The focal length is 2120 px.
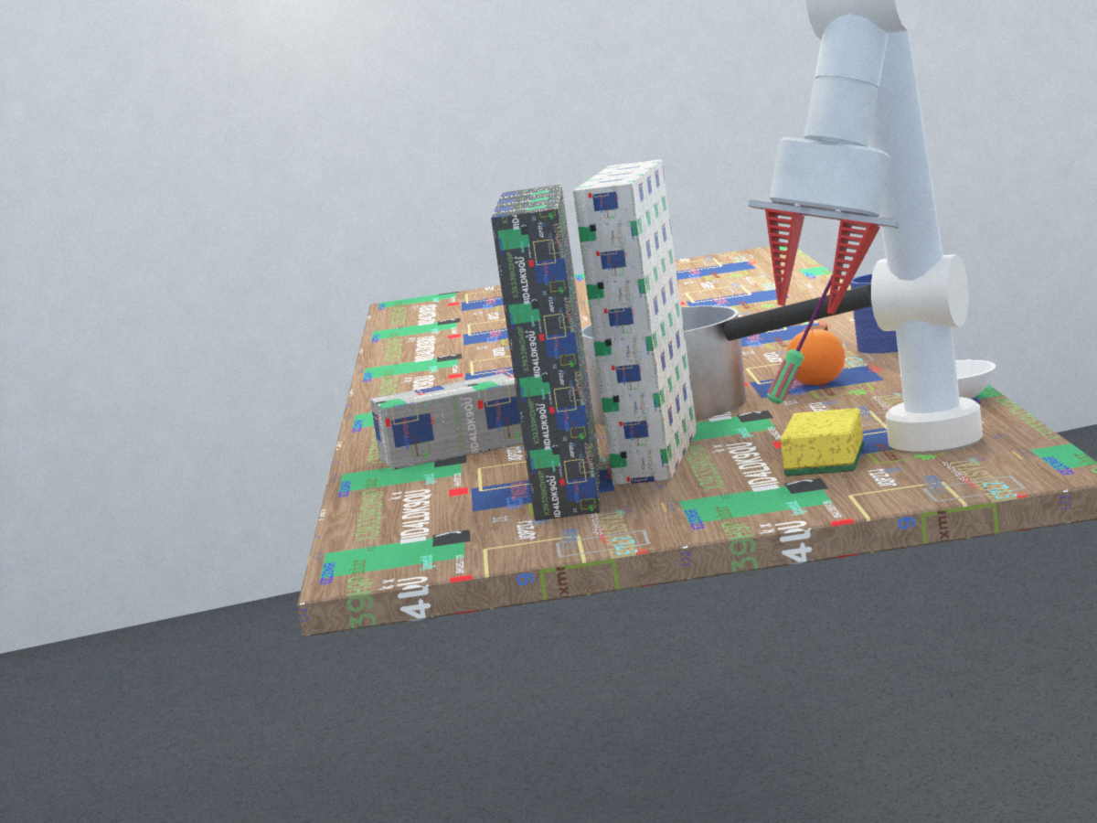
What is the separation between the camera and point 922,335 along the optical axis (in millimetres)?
1910

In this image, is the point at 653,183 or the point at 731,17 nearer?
the point at 653,183

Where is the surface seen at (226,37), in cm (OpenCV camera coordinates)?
(-75.5, -87.7, 496.2)

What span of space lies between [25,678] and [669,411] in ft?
10.394

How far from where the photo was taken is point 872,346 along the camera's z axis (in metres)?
2.415

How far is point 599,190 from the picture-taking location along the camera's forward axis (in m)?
1.911

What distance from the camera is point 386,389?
2628mm

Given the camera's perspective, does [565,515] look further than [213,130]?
No

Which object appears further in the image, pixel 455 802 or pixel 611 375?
pixel 455 802

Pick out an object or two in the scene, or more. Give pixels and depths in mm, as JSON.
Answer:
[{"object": "box", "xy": [447, 421], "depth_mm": 2174}]

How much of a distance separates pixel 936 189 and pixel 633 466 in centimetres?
372.9

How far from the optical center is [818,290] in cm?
291.1

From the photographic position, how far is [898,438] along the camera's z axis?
1.931 m

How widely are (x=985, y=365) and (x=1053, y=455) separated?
0.294m

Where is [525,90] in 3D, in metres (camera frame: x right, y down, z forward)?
(-0.057, -0.783, 5.178)

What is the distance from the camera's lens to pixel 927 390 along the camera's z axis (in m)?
1.921

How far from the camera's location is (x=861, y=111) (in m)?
1.642

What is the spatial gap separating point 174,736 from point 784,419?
2.430 metres
